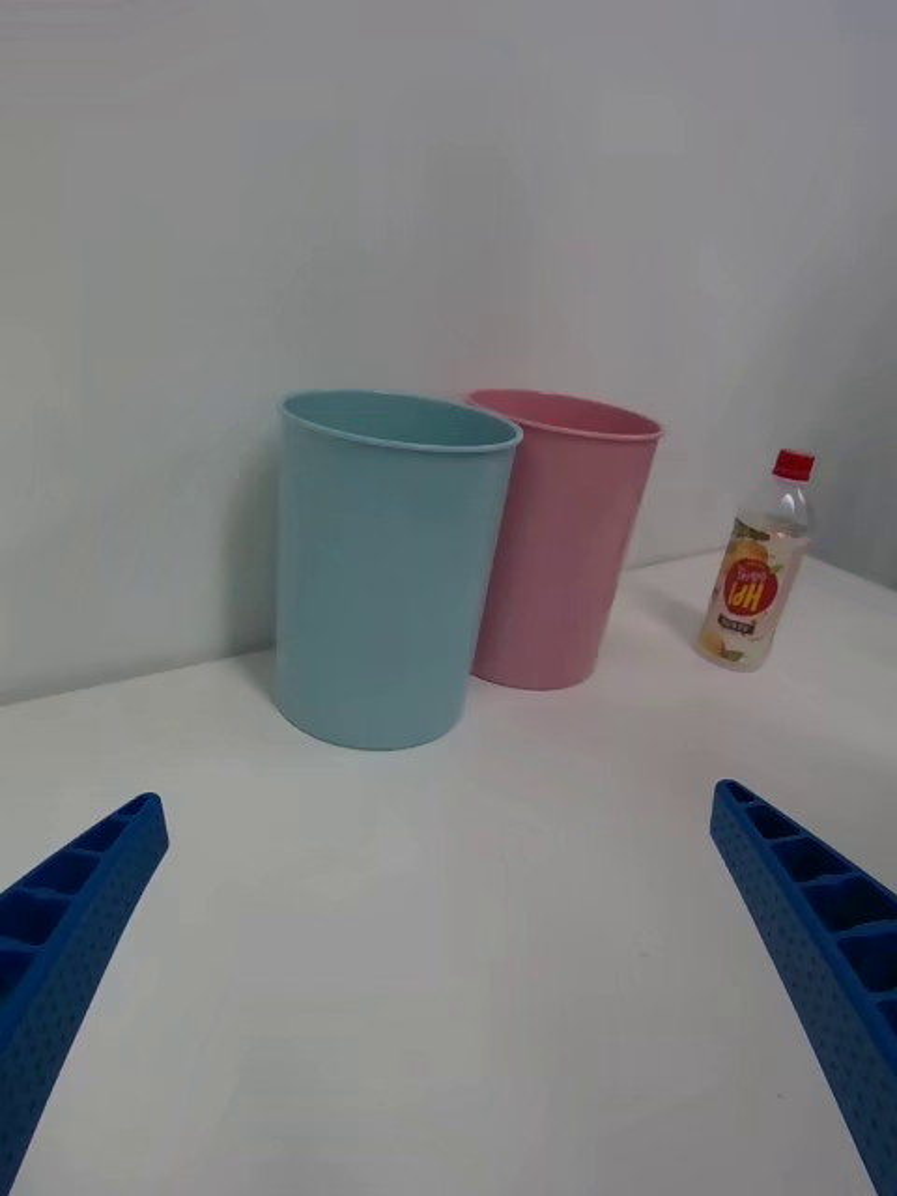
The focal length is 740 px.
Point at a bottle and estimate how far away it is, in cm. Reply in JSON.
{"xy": [770, 537], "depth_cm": 64.5}
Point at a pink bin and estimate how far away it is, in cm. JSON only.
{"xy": [574, 496], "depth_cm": 52.6}
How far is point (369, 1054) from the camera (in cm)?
29.6
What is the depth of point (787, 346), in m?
0.876
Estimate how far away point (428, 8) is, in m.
0.499
